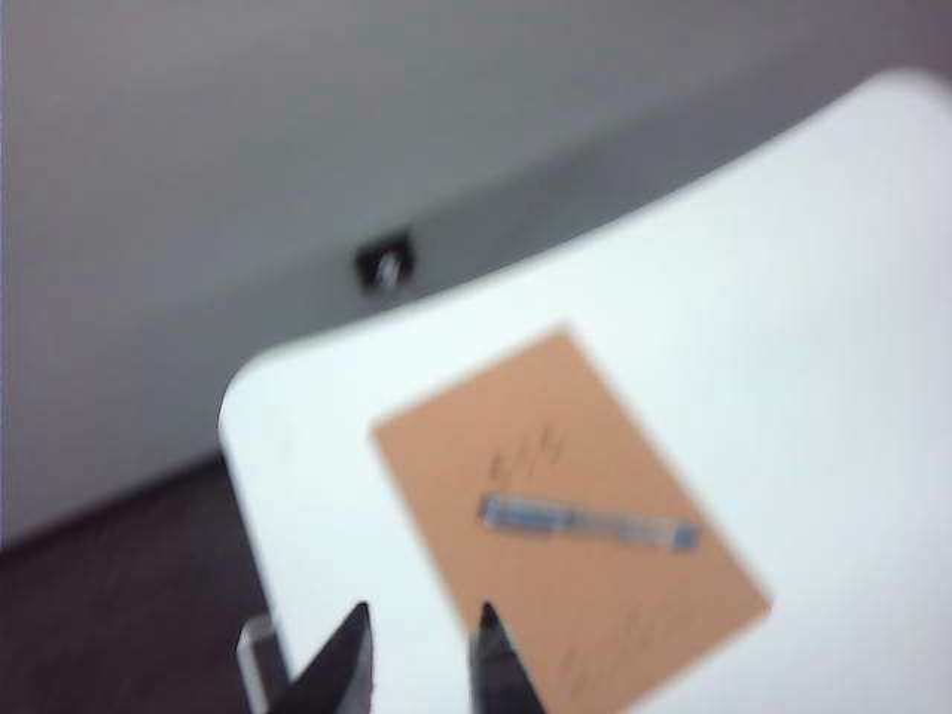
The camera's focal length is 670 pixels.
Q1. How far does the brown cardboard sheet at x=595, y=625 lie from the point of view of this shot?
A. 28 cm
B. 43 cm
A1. B.

